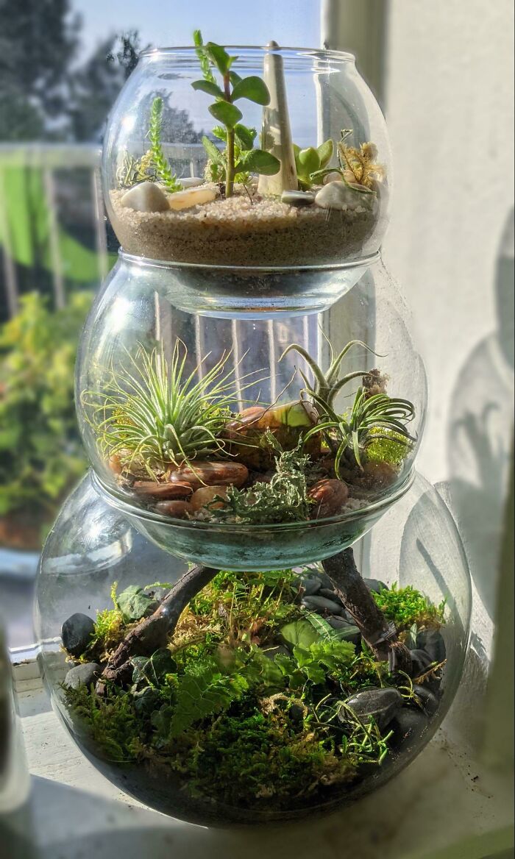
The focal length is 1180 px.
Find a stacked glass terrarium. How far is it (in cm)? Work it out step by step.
Location: (253, 454)
Edge pixels: (246, 51), (253, 821)
Size in the image = √((253 - 246)² + (821 - 51)²) = 770 px
Physical size ≈ 33.7 cm
Distance from the camera = focal length × physical size / size in the image = 1180 × 33.7 / 770 = 51.6 cm
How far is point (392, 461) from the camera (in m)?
0.526
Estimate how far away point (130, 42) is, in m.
0.566
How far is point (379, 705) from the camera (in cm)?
54.7
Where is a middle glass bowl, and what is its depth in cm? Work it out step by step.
Location: (249, 418)
Edge pixels: (79, 405), (419, 434)
Size in the image = √((419 - 79)² + (434 - 405)²) = 341 px
Physical size ≈ 14.6 cm
Distance from the camera = focal length × physical size / size in the image = 1180 × 14.6 / 341 = 50.5 cm
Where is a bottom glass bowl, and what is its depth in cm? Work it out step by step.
Location: (249, 664)
Edge pixels: (42, 664), (462, 664)
Size in the image = 462 - 42 = 420 px
Physical size ≈ 20.0 cm
Distance from the camera = focal length × physical size / size in the image = 1180 × 20.0 / 420 = 56.2 cm
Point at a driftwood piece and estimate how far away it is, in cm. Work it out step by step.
Location: (154, 626)
Edge pixels: (97, 693), (207, 568)
Size in the image = √((207 - 97)² + (693 - 568)²) = 167 px
Physical size ≈ 8.0 cm
Distance from the camera = focal length × physical size / size in the image = 1180 × 8.0 / 167 = 56.5 cm
